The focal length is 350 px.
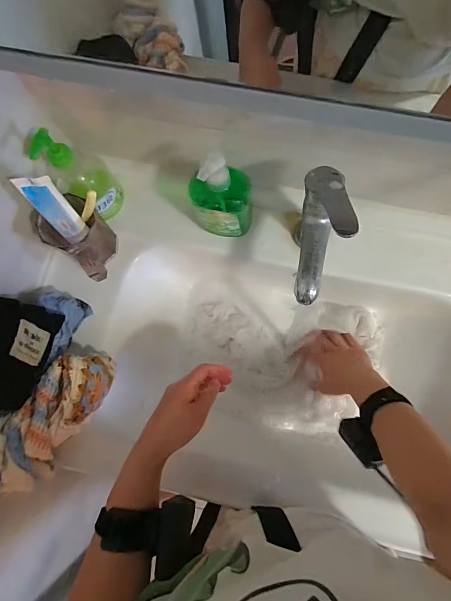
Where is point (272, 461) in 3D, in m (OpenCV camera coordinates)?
(0.080, 0.261, 0.562)

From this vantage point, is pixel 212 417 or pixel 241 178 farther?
pixel 212 417

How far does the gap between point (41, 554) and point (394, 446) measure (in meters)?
0.709

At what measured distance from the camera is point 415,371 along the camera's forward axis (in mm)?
543

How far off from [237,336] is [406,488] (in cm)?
34.0

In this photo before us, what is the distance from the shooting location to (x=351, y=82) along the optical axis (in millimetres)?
575

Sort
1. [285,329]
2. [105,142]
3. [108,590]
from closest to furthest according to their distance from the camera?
[108,590] → [105,142] → [285,329]

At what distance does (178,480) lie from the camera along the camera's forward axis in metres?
0.525

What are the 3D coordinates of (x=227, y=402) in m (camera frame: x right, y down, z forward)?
(0.007, 0.172, 0.590)

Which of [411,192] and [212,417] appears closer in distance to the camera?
[411,192]

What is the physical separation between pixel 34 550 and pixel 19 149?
2.309 feet

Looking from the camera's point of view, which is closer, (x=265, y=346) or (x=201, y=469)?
(x=201, y=469)

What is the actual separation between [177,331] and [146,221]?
0.199 meters

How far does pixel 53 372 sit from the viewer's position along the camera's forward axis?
484 mm

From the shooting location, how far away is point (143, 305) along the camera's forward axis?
1.976 feet

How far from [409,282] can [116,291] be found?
18.85 inches

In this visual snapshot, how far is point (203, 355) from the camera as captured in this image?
0.622 meters

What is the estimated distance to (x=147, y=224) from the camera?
591mm

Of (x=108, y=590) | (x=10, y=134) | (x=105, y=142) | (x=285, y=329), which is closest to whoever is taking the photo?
(x=108, y=590)

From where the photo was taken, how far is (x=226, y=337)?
0.621 metres

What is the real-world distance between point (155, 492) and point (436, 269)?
19.81 inches

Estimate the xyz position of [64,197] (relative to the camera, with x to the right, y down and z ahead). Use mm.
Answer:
(-202, -131, 461)

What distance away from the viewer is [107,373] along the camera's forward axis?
50.6 centimetres
